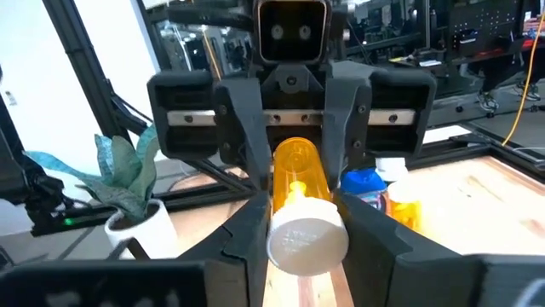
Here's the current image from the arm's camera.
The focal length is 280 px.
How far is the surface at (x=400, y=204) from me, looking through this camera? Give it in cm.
~37.1 cm.

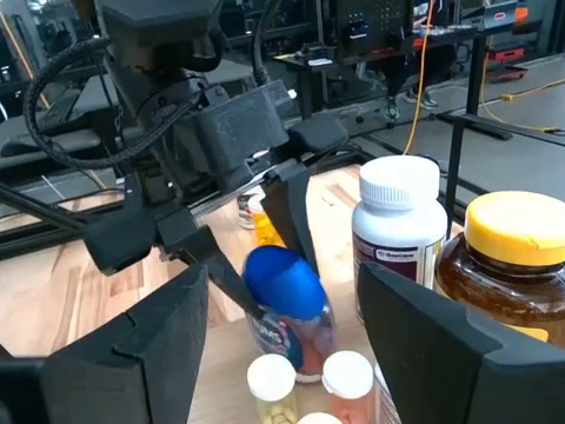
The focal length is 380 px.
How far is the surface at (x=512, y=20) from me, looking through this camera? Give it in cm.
~249.3 cm.

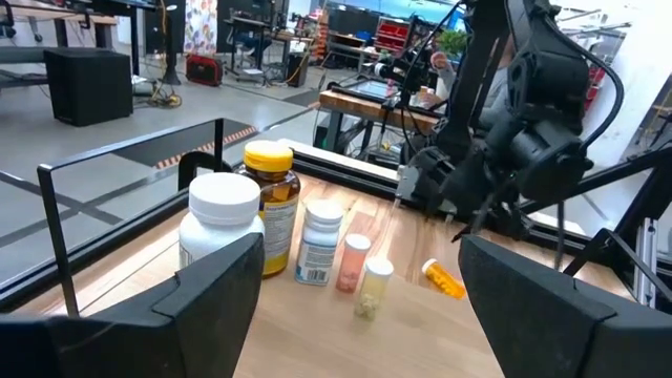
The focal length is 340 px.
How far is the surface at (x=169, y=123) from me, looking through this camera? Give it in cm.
~338.9 cm.

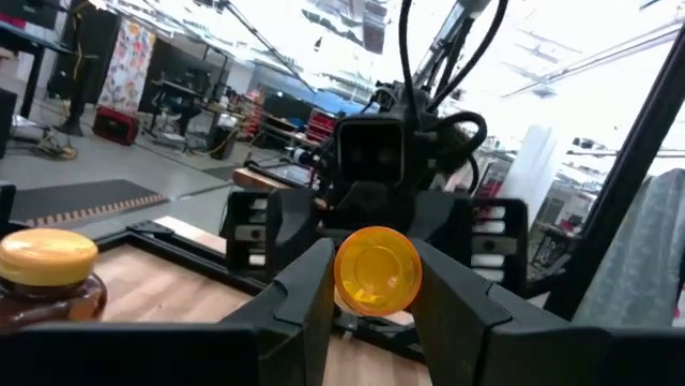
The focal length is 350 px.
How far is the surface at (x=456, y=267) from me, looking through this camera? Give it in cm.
~8.3 cm.

